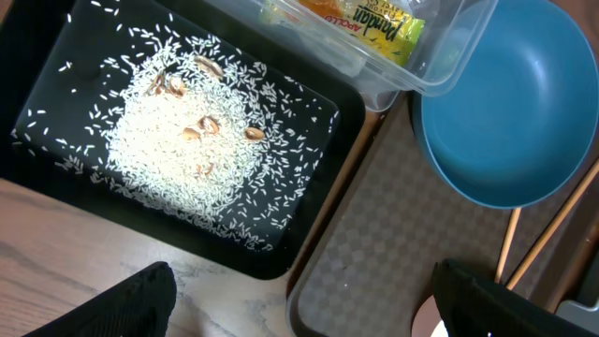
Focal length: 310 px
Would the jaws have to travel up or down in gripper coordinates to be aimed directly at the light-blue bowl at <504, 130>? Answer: Down
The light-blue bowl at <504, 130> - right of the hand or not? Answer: Yes
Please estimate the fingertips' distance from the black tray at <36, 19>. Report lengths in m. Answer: Approximately 0.286 m
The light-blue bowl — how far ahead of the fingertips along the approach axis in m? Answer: Approximately 0.255 m
